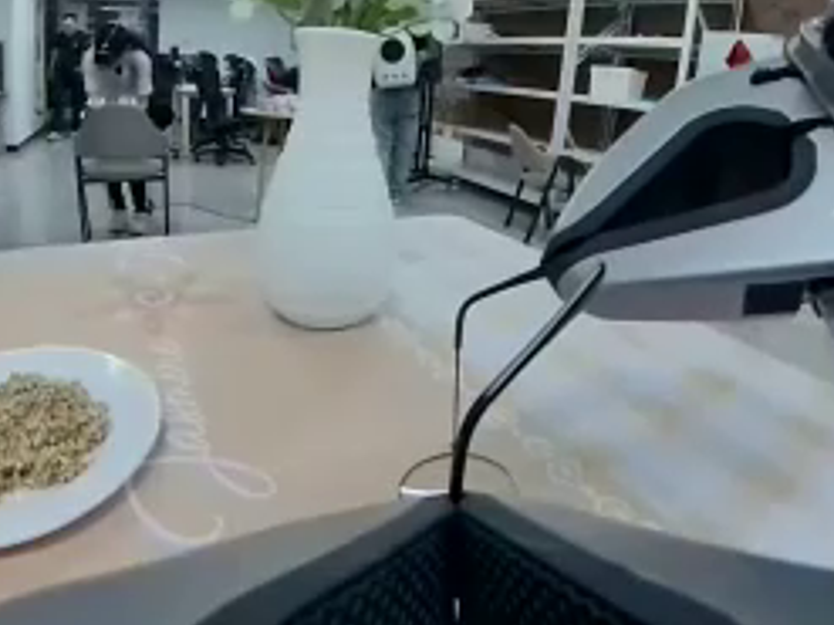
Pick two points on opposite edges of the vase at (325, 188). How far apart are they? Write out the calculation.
Real size ≈ 20.0 cm
Edge pixels: (325, 28), (325, 329)
Apparent size = 329 − 28 = 301 px
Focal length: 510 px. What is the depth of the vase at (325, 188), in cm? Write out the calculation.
Distance from the camera = focal length × real size ÷ apparent size = 510 × 20.0 ÷ 301 = 33.9 cm
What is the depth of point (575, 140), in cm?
408.7
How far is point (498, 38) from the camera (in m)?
4.64
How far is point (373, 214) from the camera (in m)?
0.35
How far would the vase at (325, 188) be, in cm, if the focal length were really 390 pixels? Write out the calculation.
Distance from the camera = focal length × real size ÷ apparent size = 390 × 20.0 ÷ 301 = 25.9 cm
